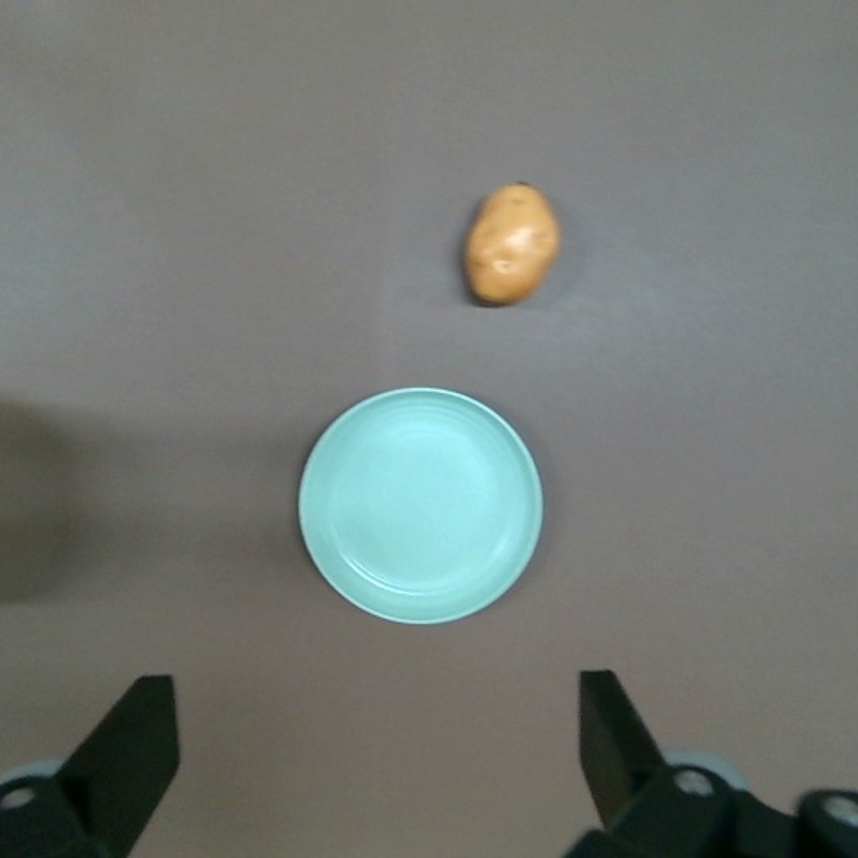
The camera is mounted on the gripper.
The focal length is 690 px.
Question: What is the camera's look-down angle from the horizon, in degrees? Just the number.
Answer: 84

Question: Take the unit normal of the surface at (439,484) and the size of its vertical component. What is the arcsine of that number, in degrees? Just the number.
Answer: 90

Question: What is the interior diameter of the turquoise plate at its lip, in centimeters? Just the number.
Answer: 18.5

